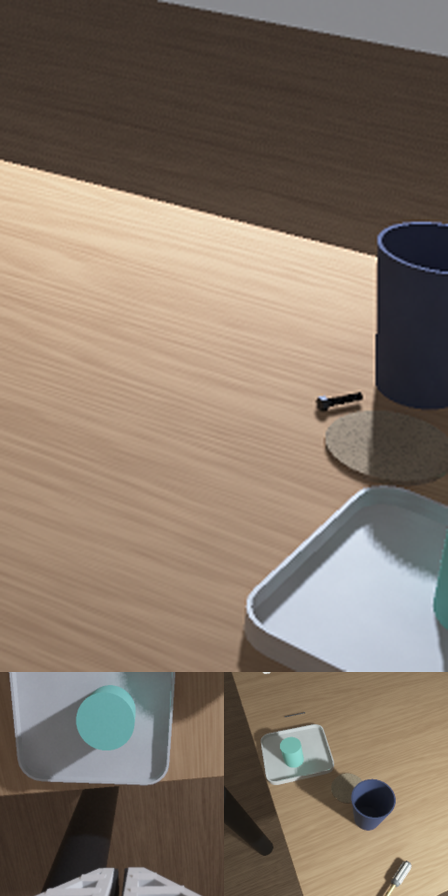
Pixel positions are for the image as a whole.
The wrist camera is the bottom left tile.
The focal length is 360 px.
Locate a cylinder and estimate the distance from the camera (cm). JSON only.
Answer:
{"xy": [106, 718], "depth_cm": 33.3}

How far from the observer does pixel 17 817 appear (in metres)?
1.451

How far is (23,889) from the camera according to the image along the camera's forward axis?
1572mm

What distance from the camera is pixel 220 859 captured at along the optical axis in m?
1.453

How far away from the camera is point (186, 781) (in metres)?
1.346

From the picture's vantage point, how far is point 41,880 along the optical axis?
1.550 metres

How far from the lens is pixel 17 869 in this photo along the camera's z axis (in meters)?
1.537
